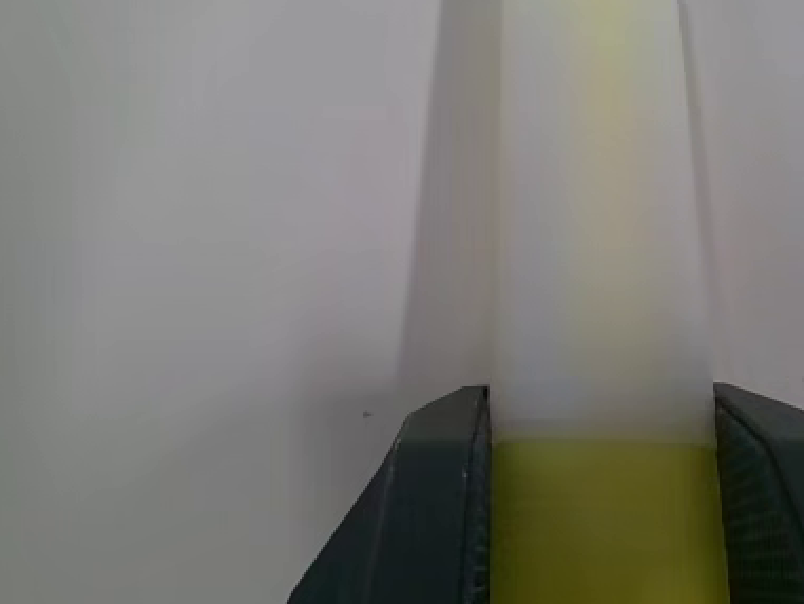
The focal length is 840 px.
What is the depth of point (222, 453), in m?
0.101
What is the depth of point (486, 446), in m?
0.084
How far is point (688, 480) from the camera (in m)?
0.086
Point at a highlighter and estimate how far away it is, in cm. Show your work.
Location: (587, 258)
Opposite edges: (490, 369), (710, 369)
Size in pixels = 710 - 490 = 220 px
Real size ~ 2.4 cm
Depth = focal length * real size / size in pixels = 840 * 2.4 / 220 = 9.2 cm
